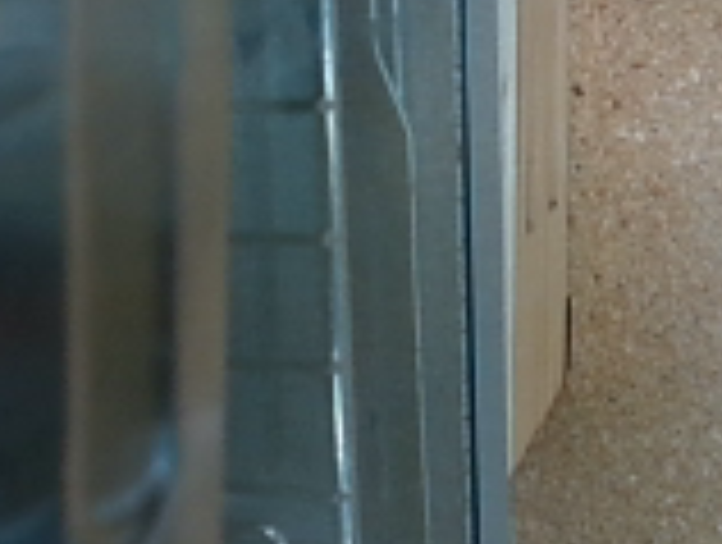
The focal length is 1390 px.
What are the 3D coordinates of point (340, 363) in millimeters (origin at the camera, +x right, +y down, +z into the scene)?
(-3, 13, 194)

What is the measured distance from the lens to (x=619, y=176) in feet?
1.013

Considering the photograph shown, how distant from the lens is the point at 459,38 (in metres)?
0.231

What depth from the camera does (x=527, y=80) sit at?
10.25 inches

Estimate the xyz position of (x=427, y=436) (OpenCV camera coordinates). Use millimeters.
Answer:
(11, 28, 237)

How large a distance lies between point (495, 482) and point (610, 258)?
80 millimetres

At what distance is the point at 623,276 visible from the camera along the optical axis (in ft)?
1.028

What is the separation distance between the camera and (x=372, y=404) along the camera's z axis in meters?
0.223

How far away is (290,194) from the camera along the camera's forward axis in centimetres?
18.7

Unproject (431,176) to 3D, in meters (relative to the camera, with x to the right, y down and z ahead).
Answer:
(0.012, -0.016, 0.231)

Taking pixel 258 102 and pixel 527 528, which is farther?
pixel 527 528

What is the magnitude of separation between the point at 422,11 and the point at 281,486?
3.13 inches

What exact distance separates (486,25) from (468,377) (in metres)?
0.061

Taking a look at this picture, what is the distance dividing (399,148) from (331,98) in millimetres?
39

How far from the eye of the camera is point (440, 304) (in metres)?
0.236

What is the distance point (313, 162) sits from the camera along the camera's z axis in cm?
18.6

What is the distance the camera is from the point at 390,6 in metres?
0.220

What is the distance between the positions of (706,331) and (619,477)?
0.132 ft

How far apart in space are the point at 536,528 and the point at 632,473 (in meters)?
0.027
